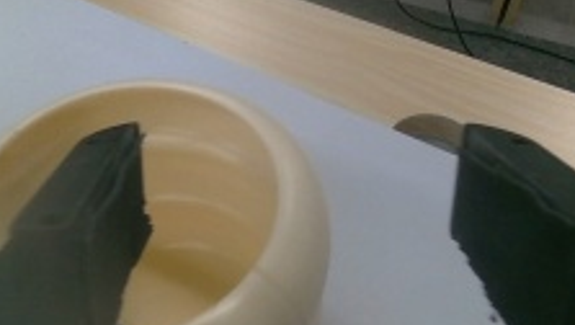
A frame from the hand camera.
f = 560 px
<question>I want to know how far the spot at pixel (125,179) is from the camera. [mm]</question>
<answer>85 mm</answer>
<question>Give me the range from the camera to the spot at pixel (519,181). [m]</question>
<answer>0.083 m</answer>
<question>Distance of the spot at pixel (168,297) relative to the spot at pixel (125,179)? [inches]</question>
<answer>5.5 in</answer>
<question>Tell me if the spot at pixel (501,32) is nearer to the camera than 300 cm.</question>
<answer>yes</answer>
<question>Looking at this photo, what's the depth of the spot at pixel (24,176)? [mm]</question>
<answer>156 mm</answer>
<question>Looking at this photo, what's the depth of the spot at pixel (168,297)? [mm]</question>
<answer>215 mm</answer>
